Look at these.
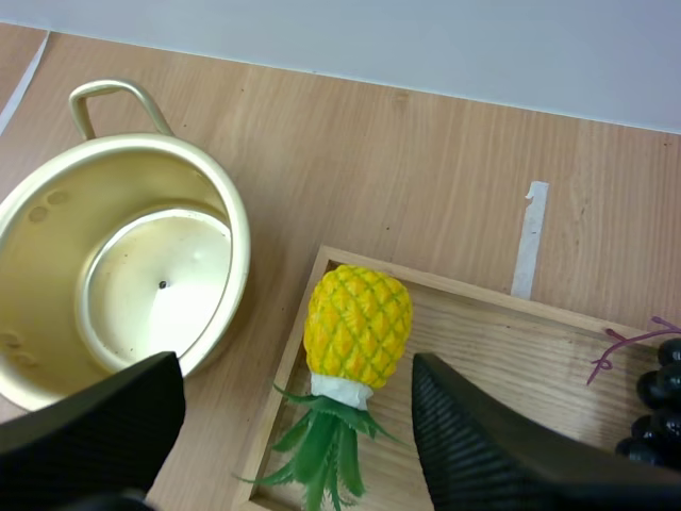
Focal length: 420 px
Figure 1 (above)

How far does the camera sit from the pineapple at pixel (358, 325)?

8.1 inches

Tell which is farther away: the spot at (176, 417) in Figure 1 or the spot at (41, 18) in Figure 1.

The spot at (41, 18) in Figure 1

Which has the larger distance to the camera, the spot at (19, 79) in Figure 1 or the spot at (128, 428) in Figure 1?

The spot at (19, 79) in Figure 1

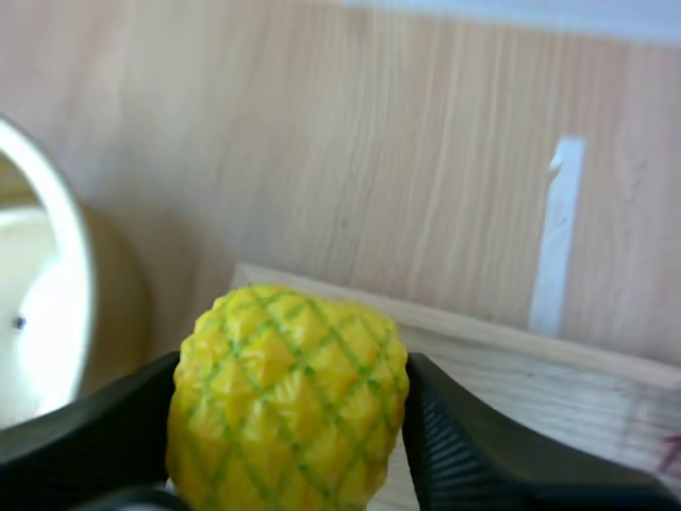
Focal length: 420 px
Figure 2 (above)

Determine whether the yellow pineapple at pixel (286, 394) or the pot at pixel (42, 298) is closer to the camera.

The yellow pineapple

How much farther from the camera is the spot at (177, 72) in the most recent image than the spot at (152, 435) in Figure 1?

5.9 inches

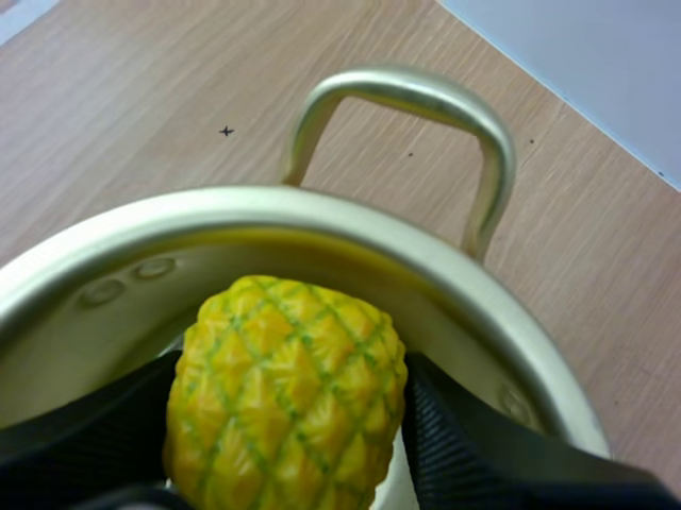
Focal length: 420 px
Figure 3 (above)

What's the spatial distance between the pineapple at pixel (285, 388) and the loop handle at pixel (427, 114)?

2.5 inches

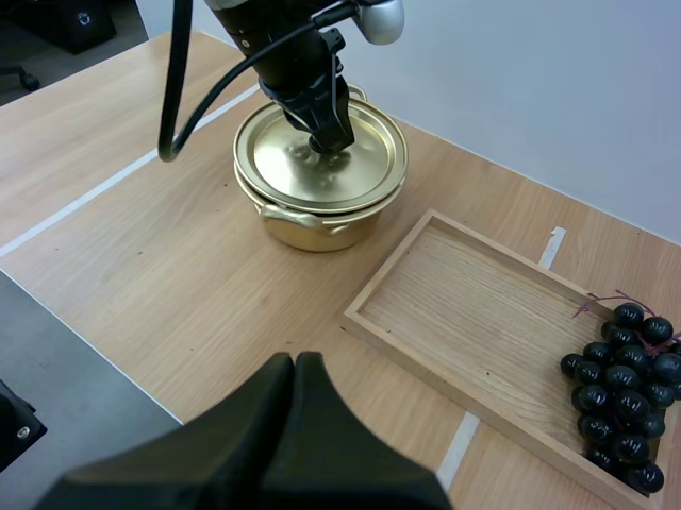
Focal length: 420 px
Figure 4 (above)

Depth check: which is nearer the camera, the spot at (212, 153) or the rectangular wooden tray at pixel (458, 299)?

The rectangular wooden tray at pixel (458, 299)

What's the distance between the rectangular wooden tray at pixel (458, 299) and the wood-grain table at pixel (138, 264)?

12.2 inches

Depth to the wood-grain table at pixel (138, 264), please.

15.8 inches

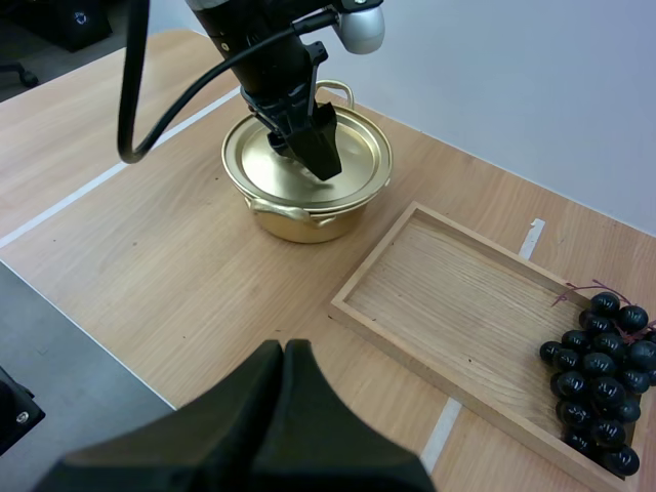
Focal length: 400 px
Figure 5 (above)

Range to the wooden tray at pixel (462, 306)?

15.0 inches

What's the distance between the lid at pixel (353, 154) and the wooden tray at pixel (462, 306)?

7.3 inches

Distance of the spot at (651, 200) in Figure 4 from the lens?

17.6 inches

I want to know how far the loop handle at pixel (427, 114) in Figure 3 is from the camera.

3.5 inches

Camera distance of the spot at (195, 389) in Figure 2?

3.5 inches

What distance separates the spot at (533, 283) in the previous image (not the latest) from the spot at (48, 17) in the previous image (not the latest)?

86.0 inches

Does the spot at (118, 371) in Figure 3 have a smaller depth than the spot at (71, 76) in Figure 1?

Yes

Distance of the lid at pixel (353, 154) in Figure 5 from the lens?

16.1 inches

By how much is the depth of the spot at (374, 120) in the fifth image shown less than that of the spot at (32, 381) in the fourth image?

17.6 inches

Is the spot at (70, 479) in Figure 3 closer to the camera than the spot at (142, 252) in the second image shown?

Yes

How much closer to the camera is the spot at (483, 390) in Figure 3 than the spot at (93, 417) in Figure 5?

33.0 inches

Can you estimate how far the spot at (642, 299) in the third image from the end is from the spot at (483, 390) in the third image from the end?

4.2 inches

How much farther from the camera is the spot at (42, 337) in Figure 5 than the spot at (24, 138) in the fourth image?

22.0 inches

